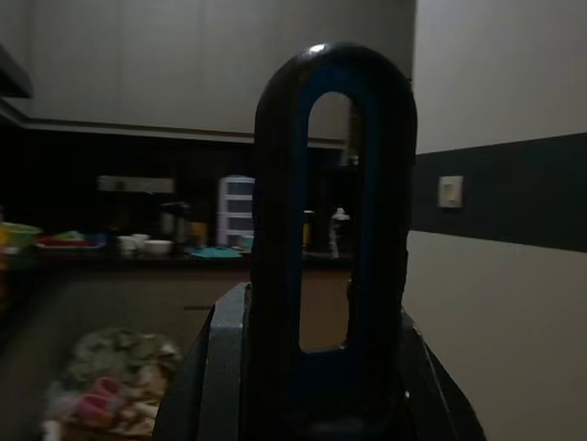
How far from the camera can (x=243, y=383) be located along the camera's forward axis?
0.245ft

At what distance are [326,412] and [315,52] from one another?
0.053 meters

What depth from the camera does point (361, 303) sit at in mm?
75

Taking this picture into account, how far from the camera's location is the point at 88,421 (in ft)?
4.029

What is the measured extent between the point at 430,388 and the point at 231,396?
0.031 m

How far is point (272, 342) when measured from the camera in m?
0.073

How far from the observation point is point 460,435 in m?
0.072

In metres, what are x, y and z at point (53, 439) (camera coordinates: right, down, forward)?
(-0.608, 0.556, 1.218)

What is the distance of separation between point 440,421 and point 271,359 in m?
0.026

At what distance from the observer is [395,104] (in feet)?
0.239

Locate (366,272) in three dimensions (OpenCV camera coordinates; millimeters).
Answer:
(11, 8, 74)

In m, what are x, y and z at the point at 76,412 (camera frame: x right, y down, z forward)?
(-0.554, 0.491, 1.231)

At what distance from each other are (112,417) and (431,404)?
135.7cm

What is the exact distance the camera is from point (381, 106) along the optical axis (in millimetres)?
73

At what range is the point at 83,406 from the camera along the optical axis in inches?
48.53

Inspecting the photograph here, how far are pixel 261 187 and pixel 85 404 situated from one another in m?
1.369

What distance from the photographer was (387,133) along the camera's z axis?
0.073 metres
